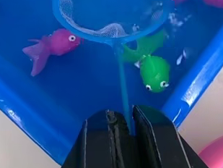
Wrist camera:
Operator: Tell which is farther away: the surface at column 183, row 108 or the surface at column 179, row 35.
Robot: The surface at column 179, row 35
Operator: Tell which is farther away: the surface at column 221, row 161 or the surface at column 45, row 81.
Robot: The surface at column 45, row 81
Operator: Tell which is farther away: the surface at column 147, row 44 or the surface at column 28, row 131.
Robot: The surface at column 147, row 44
Operator: distance from camera to the surface at column 38, row 57?
Robot: 18.5 cm
Operator: How far would I have to move to get from the surface at column 38, row 57 to the surface at column 179, row 35 in a straight line?
Robot: 9.3 cm
Operator: In three-dimensional space, how far apart are the surface at column 45, row 81 and the surface at column 221, row 161?
Robot: 12.2 cm
Operator: Please determine how far apart the surface at column 28, row 131 and the surface at column 147, row 44 are.
Robot: 9.4 cm
